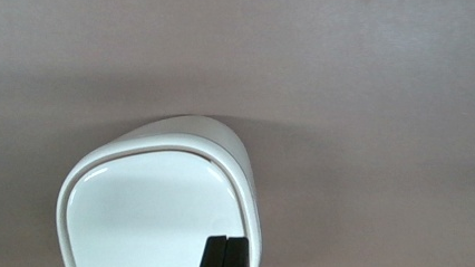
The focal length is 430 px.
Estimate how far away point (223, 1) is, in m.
0.38
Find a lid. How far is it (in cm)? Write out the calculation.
Pixel: (149, 217)
Opposite edges: (58, 239), (254, 186)
Apparent size = √((254 - 58)² + (239 - 186)²) = 203 px
Physical size ≈ 13.4 cm
Distance = focal length · physical size / apparent size = 430 · 13.4 / 203 = 28.4 cm
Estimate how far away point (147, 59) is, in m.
0.39
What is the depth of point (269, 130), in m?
0.40
